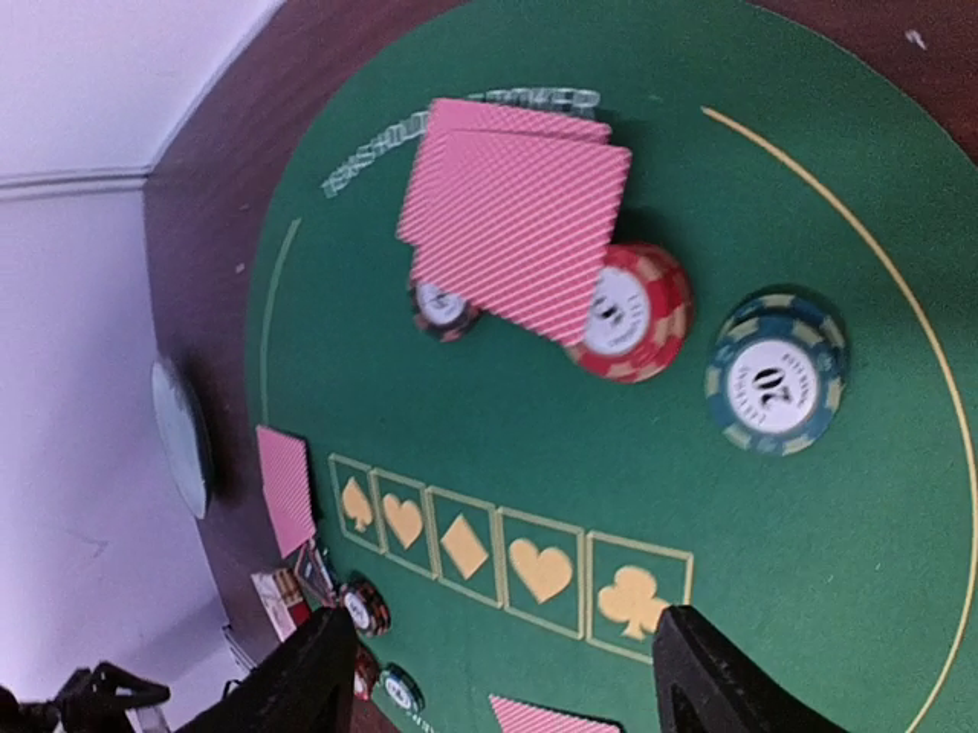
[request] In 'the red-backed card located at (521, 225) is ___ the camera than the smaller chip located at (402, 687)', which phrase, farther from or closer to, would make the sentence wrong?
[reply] farther from
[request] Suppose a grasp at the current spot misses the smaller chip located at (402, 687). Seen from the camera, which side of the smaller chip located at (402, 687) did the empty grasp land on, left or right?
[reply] right
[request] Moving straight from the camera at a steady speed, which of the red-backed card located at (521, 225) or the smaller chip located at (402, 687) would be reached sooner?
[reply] the red-backed card
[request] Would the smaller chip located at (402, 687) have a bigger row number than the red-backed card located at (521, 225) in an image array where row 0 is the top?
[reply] yes
